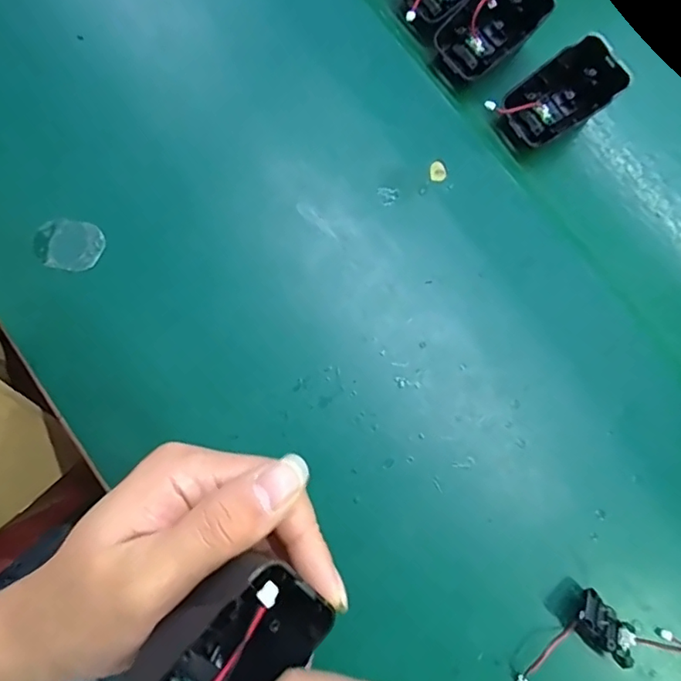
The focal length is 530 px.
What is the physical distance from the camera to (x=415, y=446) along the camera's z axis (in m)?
0.295

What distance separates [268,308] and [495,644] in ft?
0.713

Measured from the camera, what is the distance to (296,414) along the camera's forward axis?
292 mm

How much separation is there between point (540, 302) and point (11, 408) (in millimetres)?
311

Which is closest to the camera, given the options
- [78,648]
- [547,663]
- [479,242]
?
[78,648]

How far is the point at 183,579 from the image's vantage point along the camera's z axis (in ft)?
0.549

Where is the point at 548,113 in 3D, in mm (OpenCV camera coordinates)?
(134, -146, 342)

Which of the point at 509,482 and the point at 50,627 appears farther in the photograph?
the point at 509,482

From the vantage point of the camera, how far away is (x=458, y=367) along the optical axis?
305mm

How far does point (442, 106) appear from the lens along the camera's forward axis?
35.1cm

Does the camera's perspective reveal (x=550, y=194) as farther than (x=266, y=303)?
Yes

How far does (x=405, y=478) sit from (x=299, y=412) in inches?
2.69

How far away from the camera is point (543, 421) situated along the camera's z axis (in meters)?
0.305

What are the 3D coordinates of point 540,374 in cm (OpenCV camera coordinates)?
(11.8, 2.0, 31.4)

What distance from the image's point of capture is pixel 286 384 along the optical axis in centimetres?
29.5

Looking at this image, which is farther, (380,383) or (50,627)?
(380,383)

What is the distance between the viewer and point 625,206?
0.351m

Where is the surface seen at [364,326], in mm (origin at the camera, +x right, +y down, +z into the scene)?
(14, -8, 307)

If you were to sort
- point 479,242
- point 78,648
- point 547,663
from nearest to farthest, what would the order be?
point 78,648 → point 547,663 → point 479,242

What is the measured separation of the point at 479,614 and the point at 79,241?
296 mm

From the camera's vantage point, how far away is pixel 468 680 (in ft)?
0.888

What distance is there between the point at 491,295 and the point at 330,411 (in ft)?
0.390

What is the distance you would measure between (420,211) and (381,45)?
12.4 cm
